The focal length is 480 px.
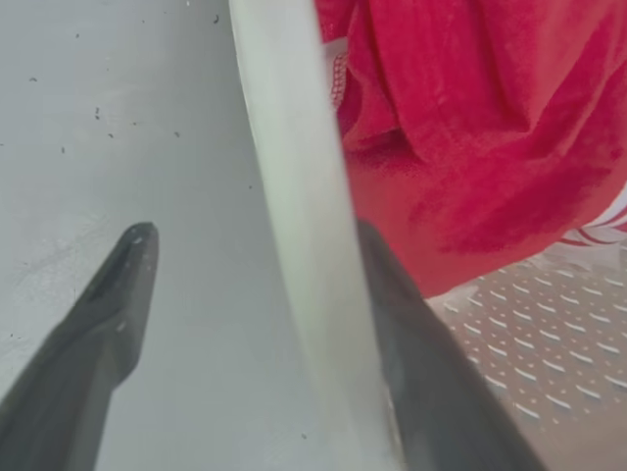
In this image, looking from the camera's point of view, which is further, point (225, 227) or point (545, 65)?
point (225, 227)

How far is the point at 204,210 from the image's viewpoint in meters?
0.233

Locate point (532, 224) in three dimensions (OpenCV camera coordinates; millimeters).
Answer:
(86, -5, 200)

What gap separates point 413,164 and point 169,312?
0.138m

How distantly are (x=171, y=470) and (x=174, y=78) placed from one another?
0.208 metres

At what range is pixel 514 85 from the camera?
0.171 metres

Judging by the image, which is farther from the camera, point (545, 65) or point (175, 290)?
point (175, 290)

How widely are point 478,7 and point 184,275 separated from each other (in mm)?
172

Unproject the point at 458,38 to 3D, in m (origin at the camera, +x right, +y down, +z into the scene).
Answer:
(0.052, -0.071, 0.176)

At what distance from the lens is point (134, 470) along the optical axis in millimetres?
258

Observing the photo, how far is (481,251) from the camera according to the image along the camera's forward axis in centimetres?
20.5

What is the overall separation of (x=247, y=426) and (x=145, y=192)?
0.457 ft

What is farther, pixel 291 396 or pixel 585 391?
pixel 291 396

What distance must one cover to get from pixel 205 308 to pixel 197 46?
0.128 m

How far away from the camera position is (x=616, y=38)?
0.177 metres

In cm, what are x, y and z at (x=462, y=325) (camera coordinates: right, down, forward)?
(7.2, 4.3, 24.5)

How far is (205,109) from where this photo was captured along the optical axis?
0.722 ft

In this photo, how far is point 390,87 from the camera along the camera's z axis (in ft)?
0.591

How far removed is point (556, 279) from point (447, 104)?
12.8 cm

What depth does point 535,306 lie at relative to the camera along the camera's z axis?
248 mm

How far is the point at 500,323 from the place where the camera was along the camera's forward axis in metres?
0.243
